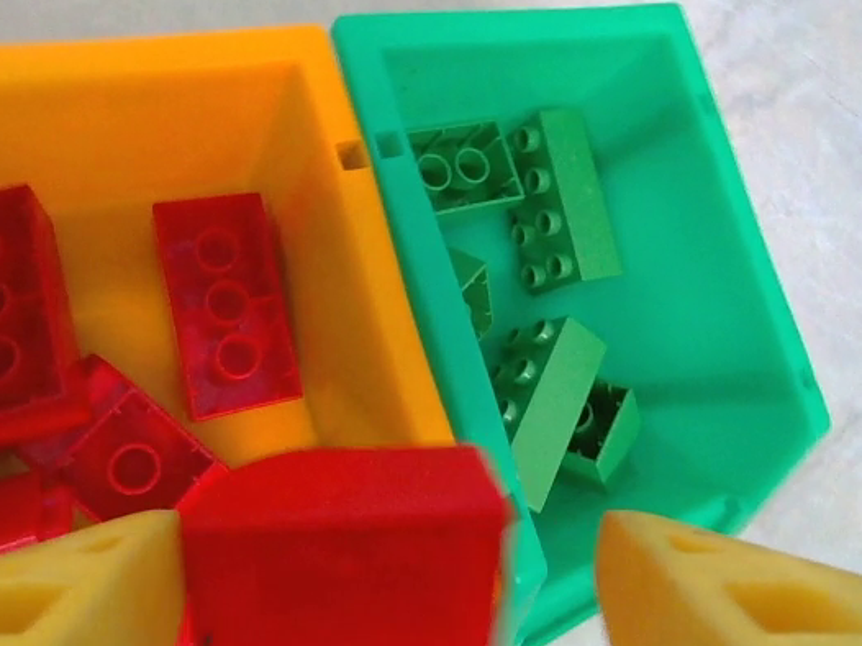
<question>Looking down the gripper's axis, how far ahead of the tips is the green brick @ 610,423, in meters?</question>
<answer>Roughly 0.112m.</answer>
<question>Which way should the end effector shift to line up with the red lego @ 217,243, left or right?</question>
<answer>Left.</answer>
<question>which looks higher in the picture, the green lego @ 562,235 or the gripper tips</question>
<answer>The green lego @ 562,235.</answer>
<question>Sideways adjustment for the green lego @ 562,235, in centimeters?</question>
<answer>Right by 6.2cm.</answer>
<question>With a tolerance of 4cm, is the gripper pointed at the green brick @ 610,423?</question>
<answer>Nope.</answer>
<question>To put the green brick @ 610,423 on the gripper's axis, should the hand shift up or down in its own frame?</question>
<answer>Down.</answer>
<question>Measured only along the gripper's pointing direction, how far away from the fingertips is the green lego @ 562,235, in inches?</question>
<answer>Roughly 5.8in.</answer>
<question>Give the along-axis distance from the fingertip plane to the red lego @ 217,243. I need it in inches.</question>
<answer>Roughly 4.4in.</answer>
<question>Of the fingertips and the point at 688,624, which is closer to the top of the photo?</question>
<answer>The fingertips.</answer>
